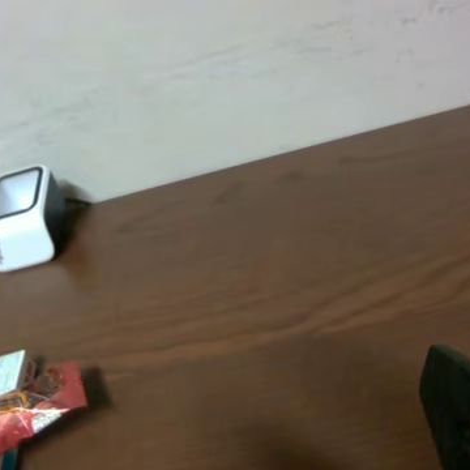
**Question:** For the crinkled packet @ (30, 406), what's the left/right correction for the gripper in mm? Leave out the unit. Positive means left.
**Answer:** 117

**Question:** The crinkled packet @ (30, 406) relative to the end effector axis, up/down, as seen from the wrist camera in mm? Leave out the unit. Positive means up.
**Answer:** -154

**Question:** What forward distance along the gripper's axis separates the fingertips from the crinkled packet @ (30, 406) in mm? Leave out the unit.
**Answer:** 138

